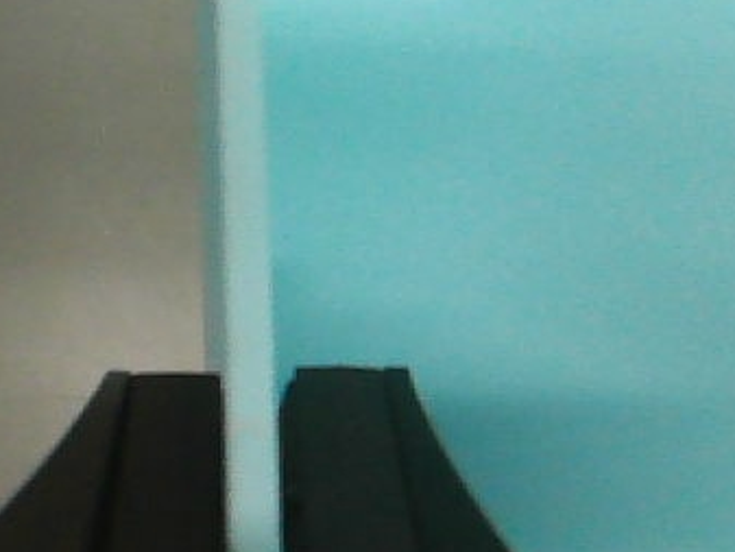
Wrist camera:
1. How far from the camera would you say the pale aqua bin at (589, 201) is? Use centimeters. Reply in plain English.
The depth of the pale aqua bin at (589, 201) is 21.0 centimeters.
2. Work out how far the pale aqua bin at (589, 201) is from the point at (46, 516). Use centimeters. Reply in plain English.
Measured in 3D, the distance from the pale aqua bin at (589, 201) to the point at (46, 516) is 14.5 centimeters.
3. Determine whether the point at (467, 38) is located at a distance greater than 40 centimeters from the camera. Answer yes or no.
no
